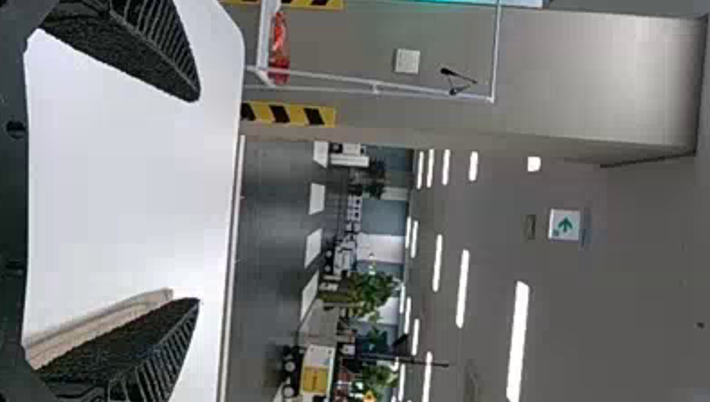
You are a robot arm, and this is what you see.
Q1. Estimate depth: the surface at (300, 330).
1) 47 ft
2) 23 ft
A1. 2) 23 ft

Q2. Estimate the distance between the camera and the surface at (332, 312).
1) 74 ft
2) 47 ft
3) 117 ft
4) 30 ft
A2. 4) 30 ft

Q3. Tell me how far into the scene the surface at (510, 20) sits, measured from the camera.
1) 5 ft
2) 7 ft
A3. 2) 7 ft

